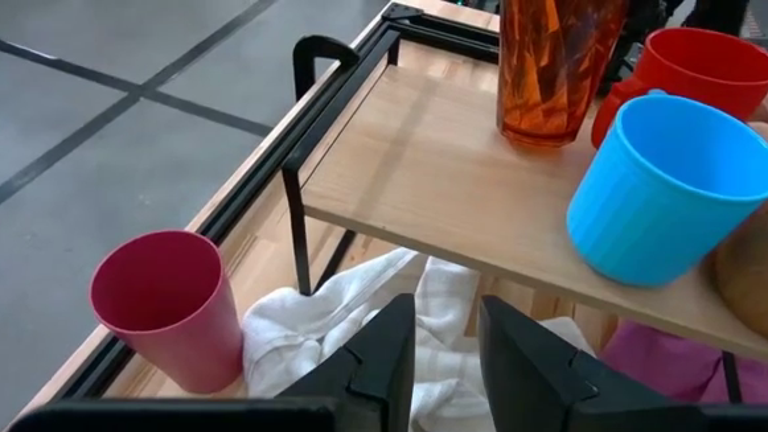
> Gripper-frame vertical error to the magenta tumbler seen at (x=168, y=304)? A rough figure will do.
down: 10 cm
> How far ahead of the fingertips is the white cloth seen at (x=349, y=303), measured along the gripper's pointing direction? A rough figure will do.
24 cm
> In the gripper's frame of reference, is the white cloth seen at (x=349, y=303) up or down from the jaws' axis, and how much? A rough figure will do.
down: 13 cm
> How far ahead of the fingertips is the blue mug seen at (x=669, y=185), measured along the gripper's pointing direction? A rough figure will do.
11 cm
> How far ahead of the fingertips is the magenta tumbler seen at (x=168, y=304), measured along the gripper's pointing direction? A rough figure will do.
18 cm
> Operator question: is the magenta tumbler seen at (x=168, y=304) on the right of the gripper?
no
